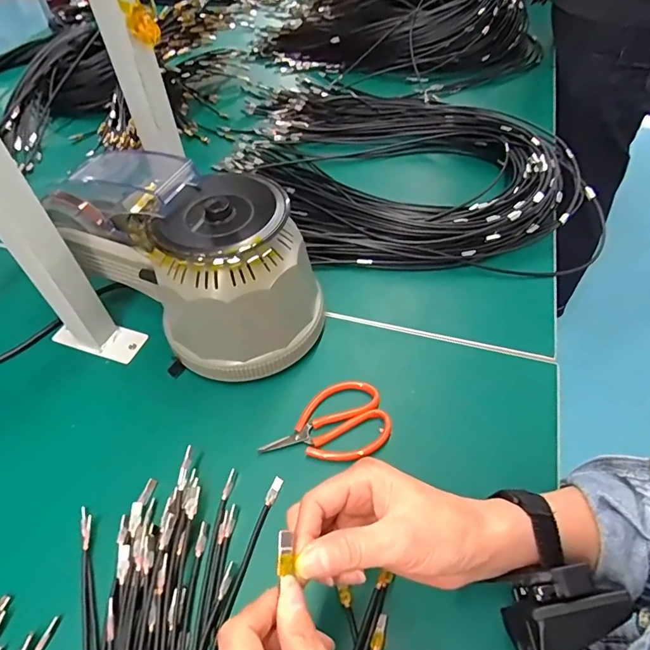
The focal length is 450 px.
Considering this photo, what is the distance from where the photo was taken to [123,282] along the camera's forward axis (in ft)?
1.474

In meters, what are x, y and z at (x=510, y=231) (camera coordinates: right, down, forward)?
(0.216, -0.109, 0.524)

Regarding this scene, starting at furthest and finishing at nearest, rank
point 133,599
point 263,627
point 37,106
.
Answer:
point 37,106 → point 133,599 → point 263,627

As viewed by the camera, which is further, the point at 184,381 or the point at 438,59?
the point at 438,59

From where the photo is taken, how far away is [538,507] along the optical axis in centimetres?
27.7

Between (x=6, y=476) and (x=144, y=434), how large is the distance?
11.7 centimetres

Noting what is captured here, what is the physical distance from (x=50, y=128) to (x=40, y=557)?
768 millimetres

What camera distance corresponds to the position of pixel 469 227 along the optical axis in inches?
20.98

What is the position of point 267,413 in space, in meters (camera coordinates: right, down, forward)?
(-0.053, 0.081, 0.411)

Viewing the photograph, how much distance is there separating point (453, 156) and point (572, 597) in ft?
1.983

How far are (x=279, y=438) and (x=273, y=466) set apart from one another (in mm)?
25

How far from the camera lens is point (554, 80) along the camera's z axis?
91.1 centimetres

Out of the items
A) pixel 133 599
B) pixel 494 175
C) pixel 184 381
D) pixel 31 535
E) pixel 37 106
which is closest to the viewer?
pixel 133 599

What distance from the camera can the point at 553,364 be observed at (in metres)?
0.433

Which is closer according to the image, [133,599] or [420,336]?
[133,599]

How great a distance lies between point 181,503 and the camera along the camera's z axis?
352 mm

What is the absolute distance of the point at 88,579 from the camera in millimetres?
331

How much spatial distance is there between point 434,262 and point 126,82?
1.217ft

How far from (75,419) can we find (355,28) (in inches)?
35.42

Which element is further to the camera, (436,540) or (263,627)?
(436,540)

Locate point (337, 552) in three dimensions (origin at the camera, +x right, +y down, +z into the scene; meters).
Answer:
(0.006, 0.116, 0.228)

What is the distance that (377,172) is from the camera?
2.261ft

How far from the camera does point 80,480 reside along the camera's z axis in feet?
1.248
